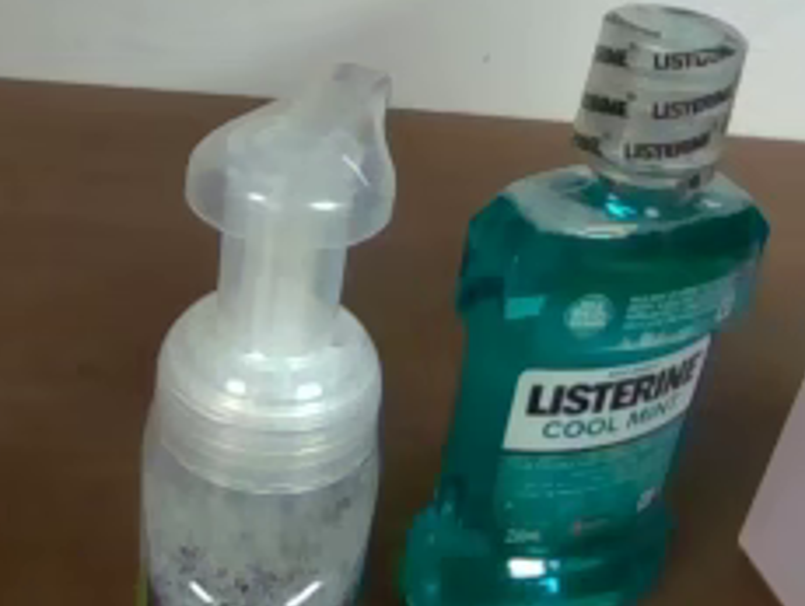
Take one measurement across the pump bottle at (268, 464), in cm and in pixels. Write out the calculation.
Real span ≈ 4.2 cm
Edges: (140, 459), (378, 470)
Span in pixels = √((378 - 140)² + (470 - 459)²) = 238 px
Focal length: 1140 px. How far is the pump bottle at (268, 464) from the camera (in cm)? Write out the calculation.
Depth = focal length · real span / span in pixels = 1140 · 4.2 / 238 = 20.1 cm
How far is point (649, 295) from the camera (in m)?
0.255
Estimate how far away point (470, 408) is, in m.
0.281
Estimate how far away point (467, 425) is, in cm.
28.5
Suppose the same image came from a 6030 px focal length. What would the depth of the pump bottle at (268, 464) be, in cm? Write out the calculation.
Depth = focal length · real span / span in pixels = 6030 · 4.2 / 238 = 106.4 cm
